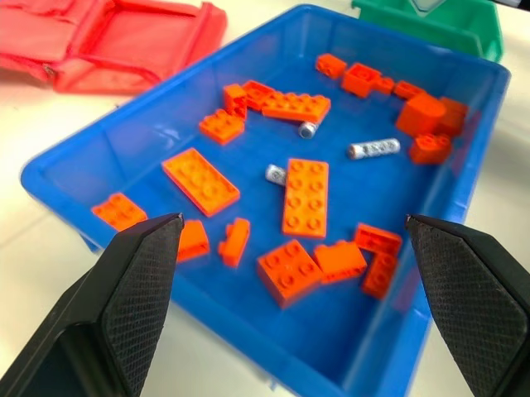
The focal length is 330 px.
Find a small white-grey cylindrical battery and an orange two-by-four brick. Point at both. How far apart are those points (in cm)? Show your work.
Small white-grey cylindrical battery: at (385, 146), depth ≈ 29.2 cm
Orange two-by-four brick: at (197, 178), depth ≈ 25.5 cm
Offset in the image plane ≈ 16.4 cm
Depth offset = 29.2 − 25.5 = 3.7 cm
Straight-line distance = √(offset in the image plane² + depth offset²) = √(16.4² + 3.7²) = 16.8 cm
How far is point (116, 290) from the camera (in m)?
0.061
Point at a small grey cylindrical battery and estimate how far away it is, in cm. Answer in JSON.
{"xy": [308, 128], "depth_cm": 29.9}
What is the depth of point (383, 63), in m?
0.364
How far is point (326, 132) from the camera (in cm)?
31.6
